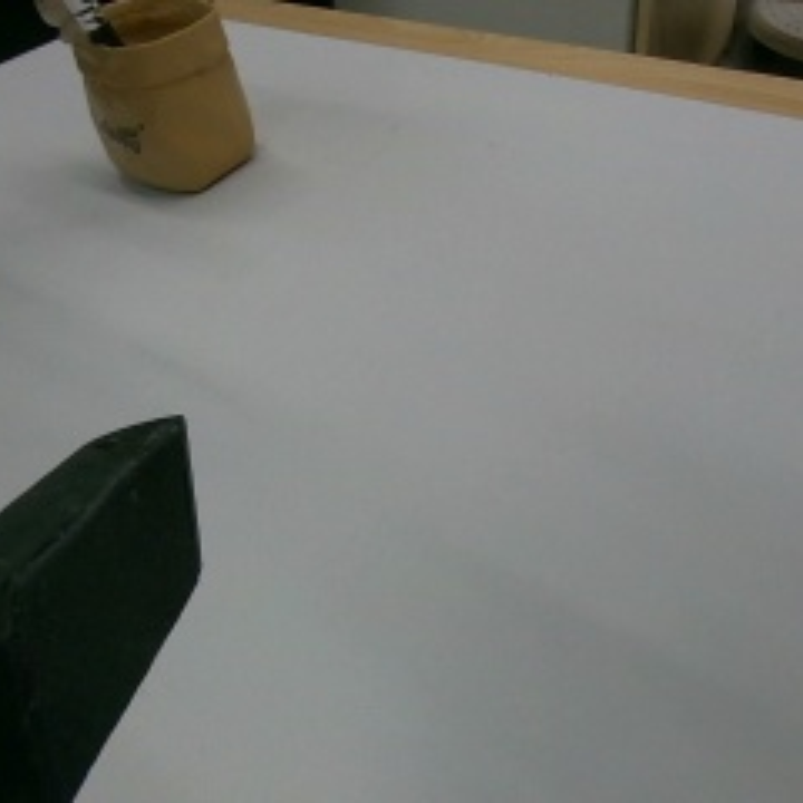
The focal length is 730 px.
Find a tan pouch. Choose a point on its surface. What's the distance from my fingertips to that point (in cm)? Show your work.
Where the fingertips would meet: pixel (504, 443), depth ≈ 11.2 cm
Tan pouch: pixel (165, 102), depth ≈ 35.4 cm
Forward = object depth - fingertip depth = 35.4 - 11.2 = 24.2 cm
Right of the fingertips ≈ -14.6 cm
Down from the fingertips ≈ -15.3 cm
Straight-line distance = √(forward² + right² + down²) = √(24.2² + (-14.6)² + (-15.3)²) = 32.1 cm
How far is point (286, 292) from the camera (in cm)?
31.8
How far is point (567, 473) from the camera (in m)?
0.235
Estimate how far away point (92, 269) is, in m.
0.346
